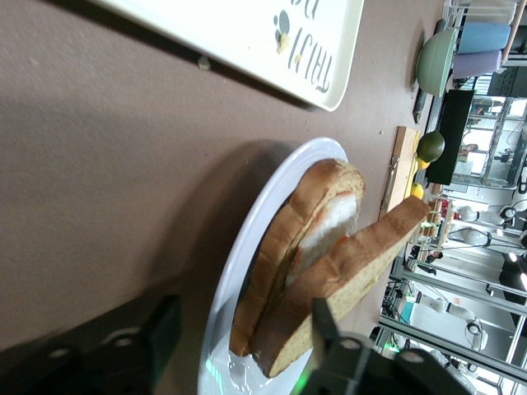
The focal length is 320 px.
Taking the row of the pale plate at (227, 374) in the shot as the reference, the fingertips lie above it.
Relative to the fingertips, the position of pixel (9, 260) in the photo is higher.
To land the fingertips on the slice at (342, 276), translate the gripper 5 cm to the right, 2 cm up and 1 cm forward.
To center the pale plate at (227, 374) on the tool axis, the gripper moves 1 cm to the left and 3 cm down.
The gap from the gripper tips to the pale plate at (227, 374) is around 4 cm.
